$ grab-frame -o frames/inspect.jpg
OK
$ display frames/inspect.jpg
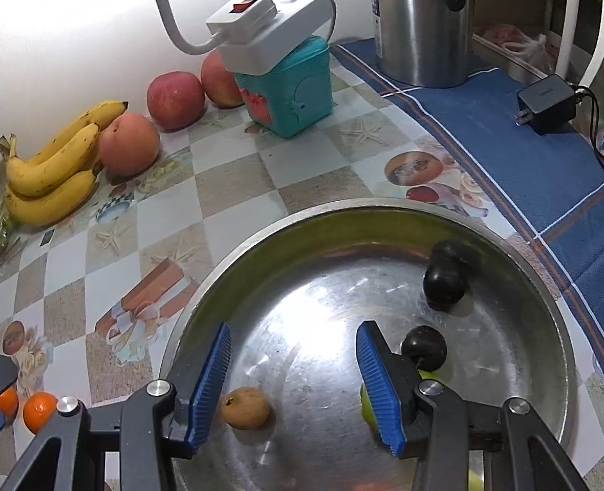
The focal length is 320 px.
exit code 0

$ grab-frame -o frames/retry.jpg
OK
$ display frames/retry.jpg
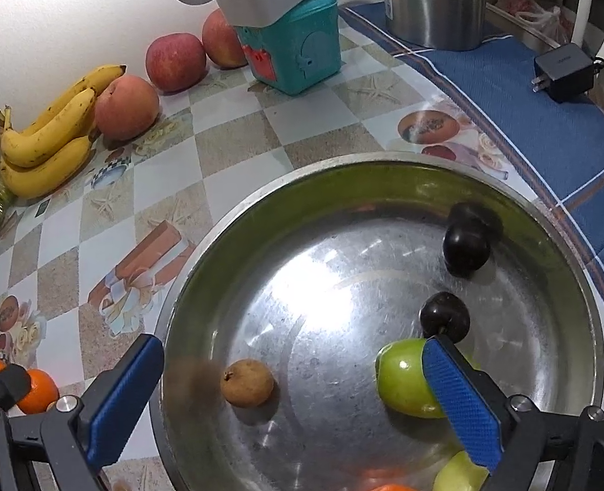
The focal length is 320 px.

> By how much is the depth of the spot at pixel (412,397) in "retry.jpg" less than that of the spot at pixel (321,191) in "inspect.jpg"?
13.7 cm
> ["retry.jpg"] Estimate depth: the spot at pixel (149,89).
26.7 cm
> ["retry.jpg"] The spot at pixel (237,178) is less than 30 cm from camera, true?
yes
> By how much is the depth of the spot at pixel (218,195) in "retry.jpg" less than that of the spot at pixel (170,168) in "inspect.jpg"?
8.2 cm
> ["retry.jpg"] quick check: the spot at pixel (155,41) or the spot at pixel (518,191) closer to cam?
the spot at pixel (518,191)
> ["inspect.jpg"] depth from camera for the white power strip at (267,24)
20.1 cm
